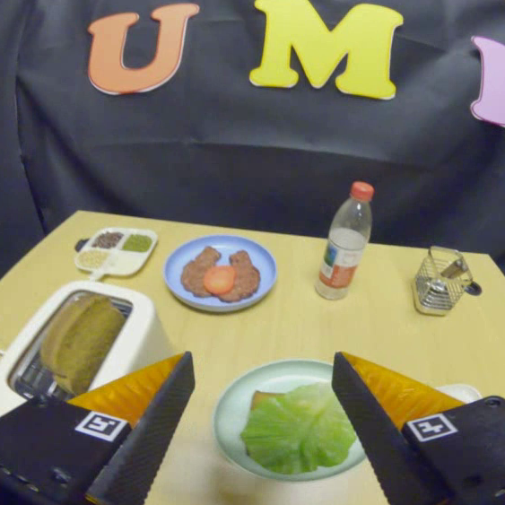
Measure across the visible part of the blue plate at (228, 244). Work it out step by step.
Real size ~ 20.5 cm
Edges: (163, 273), (276, 273)
Apparent size = 276 - 163 = 113 px
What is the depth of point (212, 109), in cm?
63.7
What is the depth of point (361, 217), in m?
0.409
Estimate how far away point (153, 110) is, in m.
0.632
